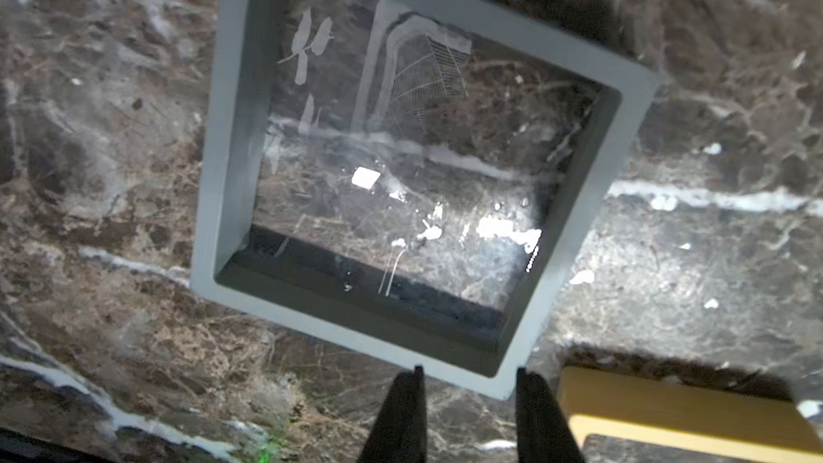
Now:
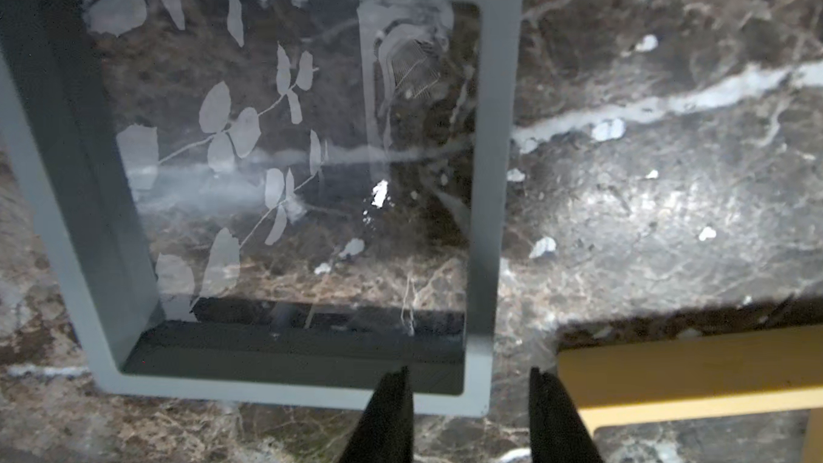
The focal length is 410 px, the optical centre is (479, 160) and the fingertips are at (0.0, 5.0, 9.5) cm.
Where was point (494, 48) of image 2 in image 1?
[620, 123]
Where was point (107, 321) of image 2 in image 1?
[221, 236]
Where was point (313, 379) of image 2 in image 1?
[372, 332]
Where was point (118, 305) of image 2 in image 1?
[231, 225]
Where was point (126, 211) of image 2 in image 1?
[258, 149]
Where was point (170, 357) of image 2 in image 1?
[254, 280]
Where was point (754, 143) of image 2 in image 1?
[767, 246]
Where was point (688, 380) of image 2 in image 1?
[666, 414]
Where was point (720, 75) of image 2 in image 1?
[758, 188]
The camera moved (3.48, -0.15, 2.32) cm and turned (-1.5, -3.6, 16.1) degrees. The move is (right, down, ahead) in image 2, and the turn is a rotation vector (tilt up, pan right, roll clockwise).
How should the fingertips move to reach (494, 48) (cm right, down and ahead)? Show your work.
Same point in image 1: (620, 123)
Lens distortion: small
With the camera's turn undone = (620, 123) rotated by (1.5, 3.6, -16.1) degrees = (632, 69)
Parallax in x = 632 − 494 = 138 px
Pixels from centre = 632 − 479 = 153 px
Depth = (focal length × move right − pixels from centre × move ahead) ÷ parallax = (410 × 3.48 − 153 × 2.32) ÷ 138 = (1426.8 − 354.96) ÷ 138 = 1071.84 ÷ 138 = 7.8 cm
Right of the camera = (x − centre x) × depth ÷ focal length = (494 − 479) × 7.8 ÷ 410 = 0.3 cm
Down from the camera = (y − centre y) × depth ÷ focal length = (48 − 160) × 7.8 ÷ 410 = -2.1 cm
From the fingertips = (right, down, depth) − fingertips = (0.3, -2.1, 7.8) − (0.0, 5.0, 9.5) = (0.3, -7.1, -1.7) cm
Between the fingers? no
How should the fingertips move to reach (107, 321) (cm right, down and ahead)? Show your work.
Same point in image 1: (221, 236)
Lens distortion: small
With the camera's turn undone = (221, 236) rotated by (1.5, 3.6, -16.1) degrees = (285, 285)
Parallax in x = 285 − 107 = 178 px
Pixels from centre = 285 − 479 = -194 px
Depth = (focal length × move right − pixels from centre × move ahead) ÷ parallax = (410 × 3.48 − (-194) × 2.32) ÷ 178 = (1426.8 − (-450.08)) ÷ 178 = 1876.88 ÷ 178 = 10.5 cm
Right of the camera ≈ -9.5 cm
Down from the camera ≈ 3.9 cm
From the fingertips = (right, down, depth) − fingertips = (-9.5, 3.9, 10.5) − (0.0, 5.0, 9.5) = (-9.5, -1.1, 1.0) cm
Between the fingers? no
